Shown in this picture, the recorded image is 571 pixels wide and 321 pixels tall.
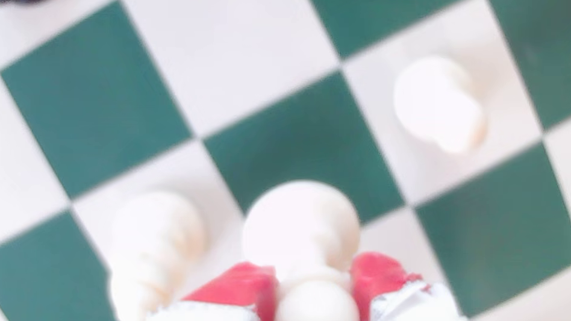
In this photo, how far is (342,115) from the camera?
172 millimetres

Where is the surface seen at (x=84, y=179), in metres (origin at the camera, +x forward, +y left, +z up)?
(0.177, 0.049, -0.005)

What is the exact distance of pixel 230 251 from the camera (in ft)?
0.595

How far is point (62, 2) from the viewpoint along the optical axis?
164mm

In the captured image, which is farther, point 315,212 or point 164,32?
point 164,32

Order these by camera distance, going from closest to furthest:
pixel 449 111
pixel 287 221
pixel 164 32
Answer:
1. pixel 287 221
2. pixel 449 111
3. pixel 164 32

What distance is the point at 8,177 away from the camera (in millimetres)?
177

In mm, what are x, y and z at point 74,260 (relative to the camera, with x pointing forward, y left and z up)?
(183, 54, -26)

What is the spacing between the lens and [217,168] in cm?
17.6

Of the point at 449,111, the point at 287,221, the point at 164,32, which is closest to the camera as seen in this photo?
the point at 287,221

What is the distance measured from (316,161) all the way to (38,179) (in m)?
0.069

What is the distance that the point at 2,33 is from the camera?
0.546 ft

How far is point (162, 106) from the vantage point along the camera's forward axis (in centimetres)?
17.1

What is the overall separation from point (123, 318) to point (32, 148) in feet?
0.187

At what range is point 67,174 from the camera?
0.578 feet

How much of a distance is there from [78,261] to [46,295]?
0.015m

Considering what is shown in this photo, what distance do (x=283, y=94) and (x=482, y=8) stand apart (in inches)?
1.99

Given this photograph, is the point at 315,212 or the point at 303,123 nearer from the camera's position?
the point at 315,212

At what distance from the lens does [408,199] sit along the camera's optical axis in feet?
0.583

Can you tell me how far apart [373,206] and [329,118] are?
0.079ft

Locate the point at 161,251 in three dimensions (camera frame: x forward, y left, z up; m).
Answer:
(0.155, 0.026, -0.019)

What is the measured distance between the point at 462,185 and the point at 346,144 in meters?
0.031
